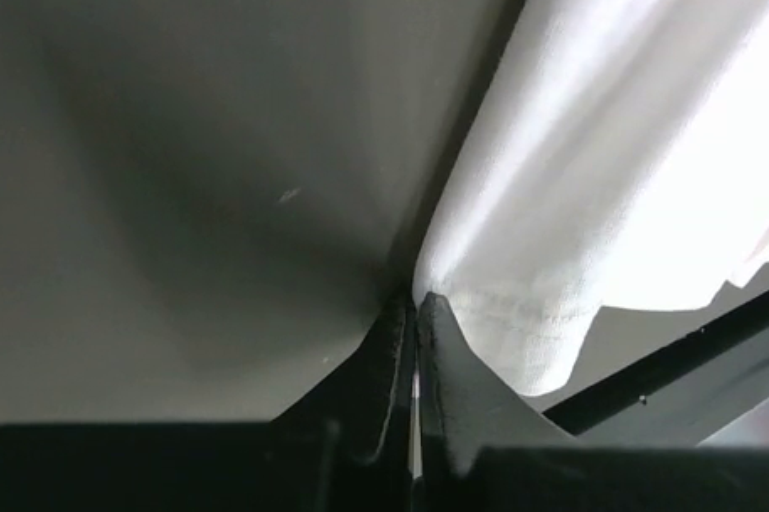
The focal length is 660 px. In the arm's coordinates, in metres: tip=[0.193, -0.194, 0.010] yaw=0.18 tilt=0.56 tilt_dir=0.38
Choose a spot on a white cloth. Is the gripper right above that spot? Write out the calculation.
White cloth: pixel (719, 73)
Spot straight below the gripper: (415, 308)
Error right in the picture ≈ 0.072 m
Error up in the picture ≈ 0.042 m
Picture right, in the arm's axes = (cos(yaw), sin(yaw)) = (cos(0.18), sin(0.18)) = (0.984, 0.179)
Picture up, in the arm's axes = (-sin(yaw), cos(yaw)) = (-0.179, 0.984)
Move = error right · picture right + error up · picture up = 0.072 · (0.984, 0.179) + 0.042 · (-0.179, 0.984) = (0.063, 0.054) m
Goal = tip + move = (0.193, -0.194) + (0.063, 0.054) = (0.256, -0.140) m
Distance to move = √(0.063² + 0.054²) = 0.083 m
Lined up (within 0.02 m)? 0.083 ≥ 0.02, so no
